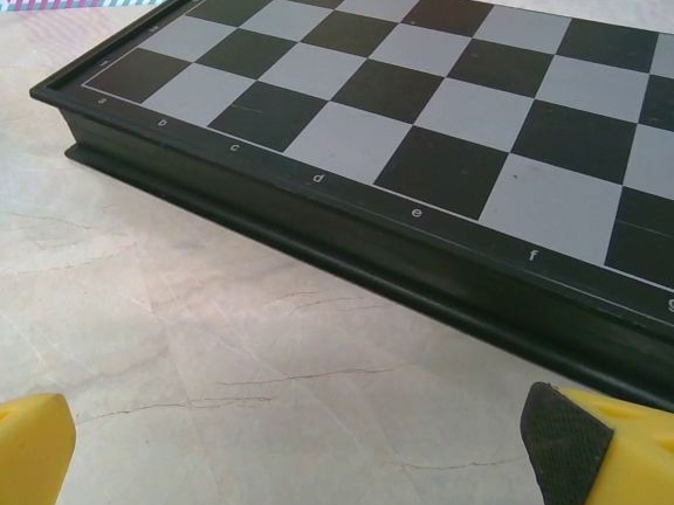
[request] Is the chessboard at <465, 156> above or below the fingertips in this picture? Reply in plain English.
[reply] In the picture, the chessboard at <465, 156> is above the fingertips.
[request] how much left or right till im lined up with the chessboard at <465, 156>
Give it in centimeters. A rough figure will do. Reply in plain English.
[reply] Lining my fingers up with the chessboard at <465, 156> takes a sideways move of 6 cm to the right.
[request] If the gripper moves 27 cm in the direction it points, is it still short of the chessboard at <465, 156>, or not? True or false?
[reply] false
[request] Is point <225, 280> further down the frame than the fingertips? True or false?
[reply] False.
